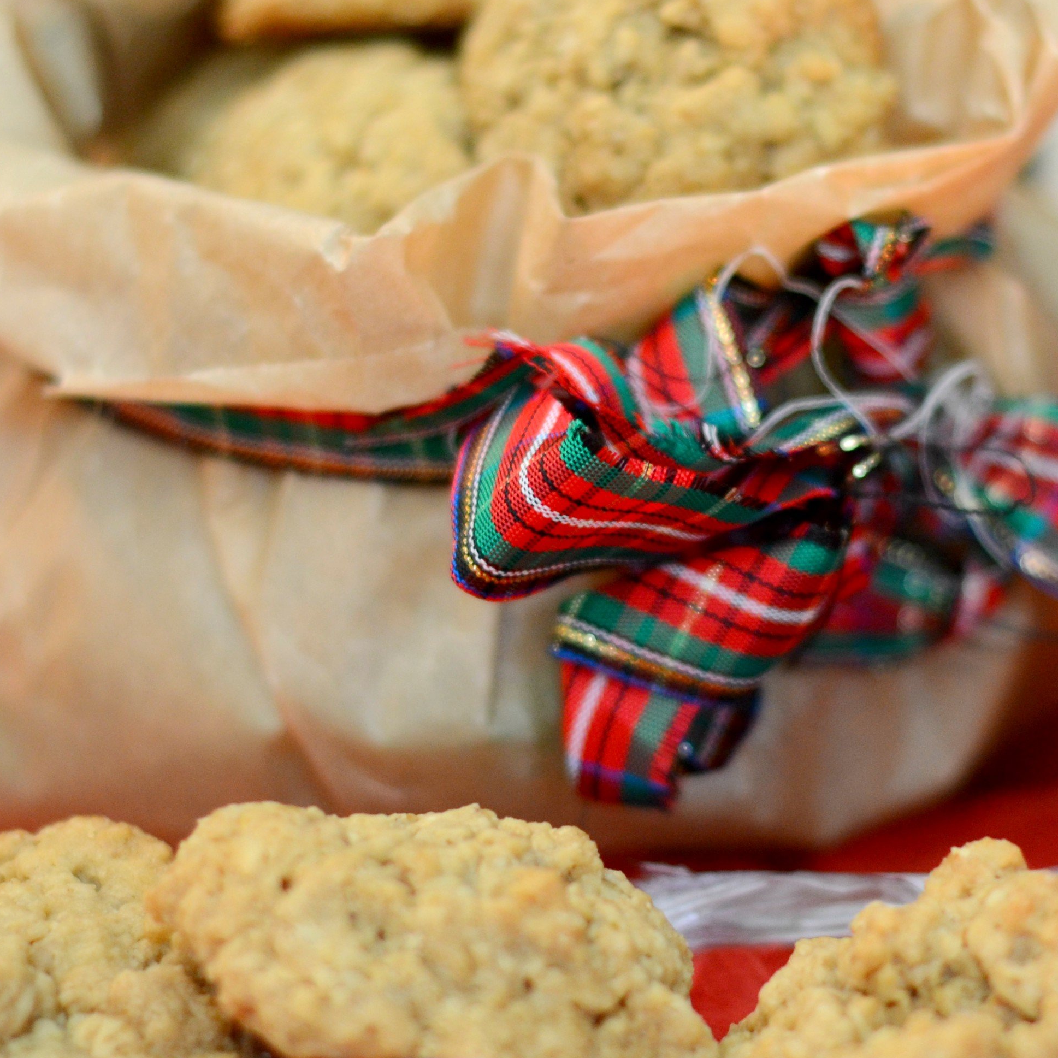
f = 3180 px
Could you estimate how far the oatmeal cookie at 990,1022 is from the camera?
A. 20 centimeters B. 11 centimeters C. 36 centimeters D. 6 centimeters
=> C.
Compute the depth of the spot at pixel 984,675 in camera coordinates.
A. 204 centimeters B. 47 centimeters C. 425 centimeters D. 98 centimeters
=> B.
From the camera's viewpoint, is the spot at pixel 814,1012 closer in than the spot at pixel 745,12?
A. No B. Yes
=> B.
need distance the red and green tartan ribbon at 791,504 to the oatmeal cookie at 990,1022
A. 3 centimeters B. 6 centimeters C. 9 centimeters D. 4 centimeters
=> C.
What is the depth value of the spot at pixel 760,821?
A. 26 centimeters B. 15 centimeters C. 46 centimeters D. 81 centimeters
=> C.
What distance separates the red and green tartan ribbon at 791,504 from the camera?
A. 73 centimeters B. 214 centimeters C. 42 centimeters D. 125 centimeters
=> C.
How far is the spot at pixel 814,1012 located from the spot at pixel 745,12?
A. 14 centimeters B. 7 centimeters C. 20 centimeters D. 10 centimeters
=> A.
Estimate depth: the ribbon tail at 687,658.
A. 9 centimeters B. 42 centimeters C. 20 centimeters D. 91 centimeters
=> B.
